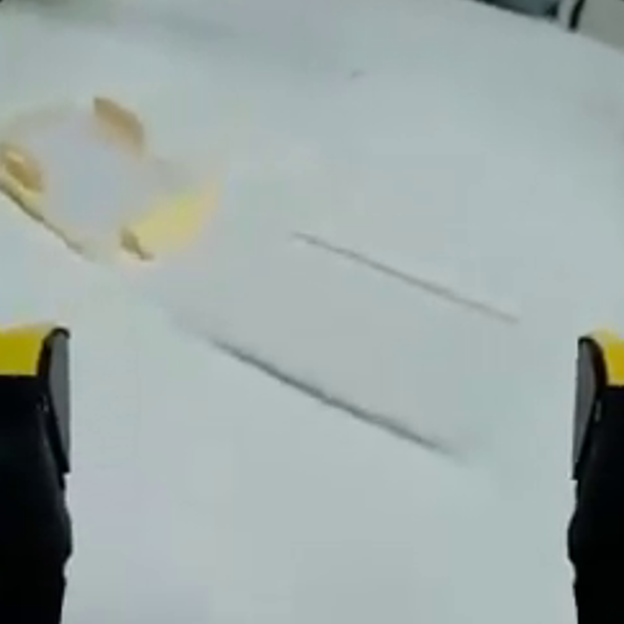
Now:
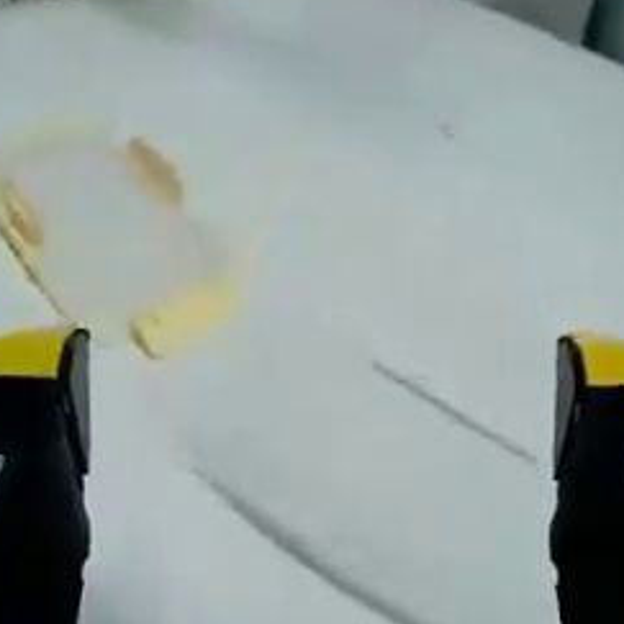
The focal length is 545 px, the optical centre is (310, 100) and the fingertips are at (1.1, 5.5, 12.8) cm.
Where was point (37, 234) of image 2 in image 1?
[36, 180]
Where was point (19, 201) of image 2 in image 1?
[18, 154]
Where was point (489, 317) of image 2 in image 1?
[421, 208]
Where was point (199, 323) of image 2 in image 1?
[183, 232]
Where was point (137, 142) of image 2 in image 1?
[100, 101]
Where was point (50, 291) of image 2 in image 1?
[52, 222]
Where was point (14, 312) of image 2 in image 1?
[25, 243]
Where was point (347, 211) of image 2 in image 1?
[284, 141]
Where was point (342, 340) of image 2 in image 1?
[298, 232]
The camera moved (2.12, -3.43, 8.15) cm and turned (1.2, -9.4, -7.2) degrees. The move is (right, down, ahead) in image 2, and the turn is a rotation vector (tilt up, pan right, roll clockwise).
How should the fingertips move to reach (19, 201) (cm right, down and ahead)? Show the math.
Same point in image 1: (18, 154)
Lens distortion: noticeable, but triangulation still works here
With the camera's turn undone = (18, 154) rotated by (-1.2, 9.4, 7.2) degrees = (119, 132)
Shift in x = 119 - 19 = 100 px
Pixels from centre = 119 - 310 = -191 px
Depth = (focal length × move right - pixels from centre × move ahead) / shift = (545 × 2.12 - (-191) × 8.15) / 100 = (1155.4 - (-1556.65)) / 100 = 2712.05 / 100 = 27.1 cm
Right of the camera ≈ -16.3 cm
Down from the camera ≈ 5.7 cm
Offset = (right, down, depth) - fingertips = (-16.3, 5.7, 27.1) - (1.1, 5.5, 12.8) = (-17.4, 0.2, 14.3) cm
Would closing now pinch that exact spot? no
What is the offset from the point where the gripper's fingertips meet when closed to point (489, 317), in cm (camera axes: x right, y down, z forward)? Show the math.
Same point in image 1: (421, 208)
Lens distortion: too large to triangulate
Estimated depth ≈ 30.2 cm
Right of the camera ≈ 10.9 cm
Down from the camera ≈ 13.2 cm
Offset = (right, down, depth) - fingertips = (10.9, 13.2, 30.2) - (1.1, 5.5, 12.8) = (9.8, 7.7, 17.4) cm
Would closing now pinch that exact spot? no
